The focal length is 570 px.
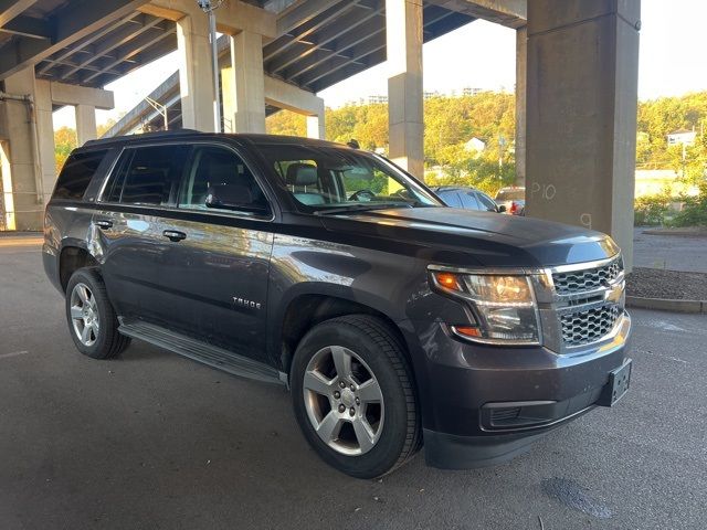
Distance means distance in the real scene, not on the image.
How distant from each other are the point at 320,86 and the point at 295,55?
6236 millimetres

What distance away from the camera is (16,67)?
24062 mm

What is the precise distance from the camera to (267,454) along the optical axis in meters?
3.52

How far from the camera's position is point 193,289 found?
4105 mm

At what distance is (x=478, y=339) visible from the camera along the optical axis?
107 inches

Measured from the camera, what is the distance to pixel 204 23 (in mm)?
23469

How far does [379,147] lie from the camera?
7412 centimetres

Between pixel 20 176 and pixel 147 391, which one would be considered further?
pixel 20 176

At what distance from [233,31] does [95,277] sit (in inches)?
884

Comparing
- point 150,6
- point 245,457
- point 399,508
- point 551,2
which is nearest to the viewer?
point 399,508

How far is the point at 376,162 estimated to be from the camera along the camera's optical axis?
16.2 ft

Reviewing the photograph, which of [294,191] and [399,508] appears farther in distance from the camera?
[294,191]

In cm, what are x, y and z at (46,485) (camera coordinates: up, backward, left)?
(-121, -317, 169)

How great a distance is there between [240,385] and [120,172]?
2.19 meters

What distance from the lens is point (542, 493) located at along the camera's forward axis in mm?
3068

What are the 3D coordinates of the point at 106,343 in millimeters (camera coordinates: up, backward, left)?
(-712, -5180, 2226)

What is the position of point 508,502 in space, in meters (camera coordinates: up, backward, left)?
(-1.24, -2.98, -0.81)

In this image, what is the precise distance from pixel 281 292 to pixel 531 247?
1.48 m

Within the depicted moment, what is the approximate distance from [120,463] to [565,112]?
26.5 feet

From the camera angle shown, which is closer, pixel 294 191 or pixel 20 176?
pixel 294 191

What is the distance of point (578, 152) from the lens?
8938 millimetres

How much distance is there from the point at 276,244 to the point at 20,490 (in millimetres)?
1941

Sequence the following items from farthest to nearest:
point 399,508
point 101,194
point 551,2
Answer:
point 551,2 → point 101,194 → point 399,508
